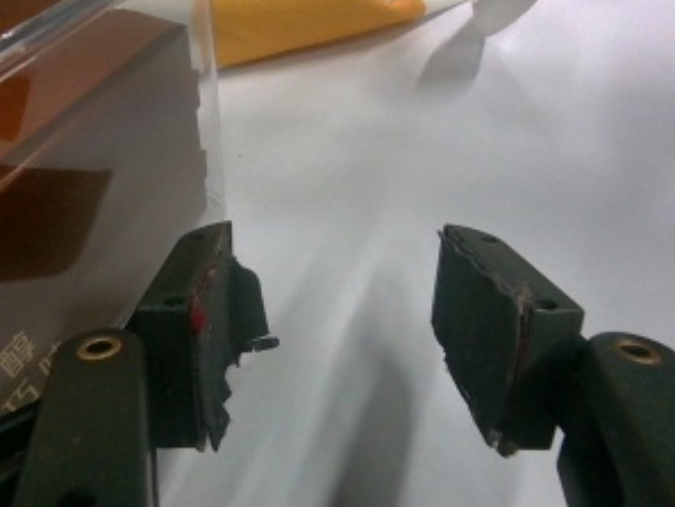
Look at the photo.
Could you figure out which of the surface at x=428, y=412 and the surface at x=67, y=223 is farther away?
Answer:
The surface at x=428, y=412.
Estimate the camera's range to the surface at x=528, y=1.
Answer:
17.8cm.
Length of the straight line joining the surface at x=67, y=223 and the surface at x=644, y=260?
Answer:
15.5cm.
